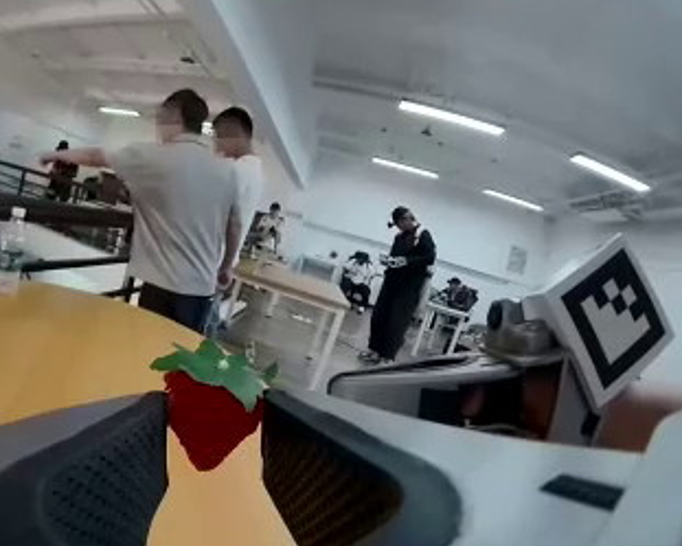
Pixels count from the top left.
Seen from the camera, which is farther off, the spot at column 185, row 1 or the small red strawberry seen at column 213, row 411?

The spot at column 185, row 1.

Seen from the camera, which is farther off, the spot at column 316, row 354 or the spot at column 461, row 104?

The spot at column 461, row 104.

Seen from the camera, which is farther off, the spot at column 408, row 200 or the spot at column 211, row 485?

The spot at column 408, row 200.

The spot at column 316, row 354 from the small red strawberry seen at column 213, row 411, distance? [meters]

3.61 m.

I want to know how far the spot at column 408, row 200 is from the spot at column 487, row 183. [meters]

1.68 m.

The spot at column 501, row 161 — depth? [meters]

6.47 m.

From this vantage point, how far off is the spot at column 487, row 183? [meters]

6.75 m.

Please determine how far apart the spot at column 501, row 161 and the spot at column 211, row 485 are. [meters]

7.32 m.

